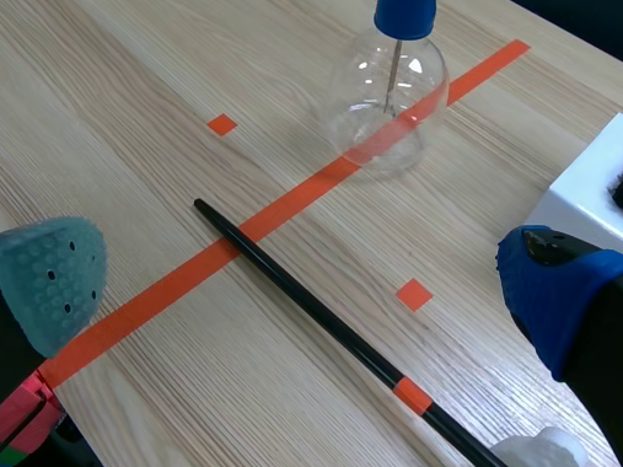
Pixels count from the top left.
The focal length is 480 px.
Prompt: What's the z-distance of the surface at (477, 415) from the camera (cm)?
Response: 28.6

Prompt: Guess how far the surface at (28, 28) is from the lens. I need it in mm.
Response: 472

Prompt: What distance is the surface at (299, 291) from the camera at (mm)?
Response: 317

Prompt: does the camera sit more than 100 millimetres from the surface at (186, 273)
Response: Yes.

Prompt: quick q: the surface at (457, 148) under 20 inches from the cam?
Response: Yes.

